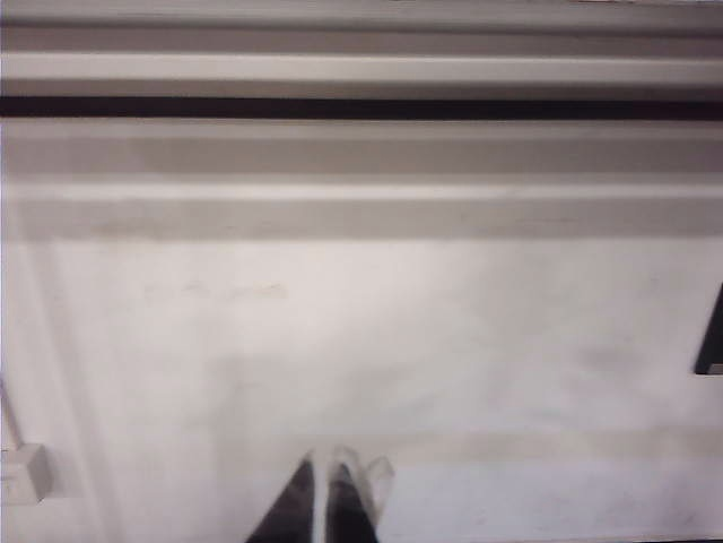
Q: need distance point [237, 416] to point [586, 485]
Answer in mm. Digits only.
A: 334
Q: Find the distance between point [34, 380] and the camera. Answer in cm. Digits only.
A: 40.9
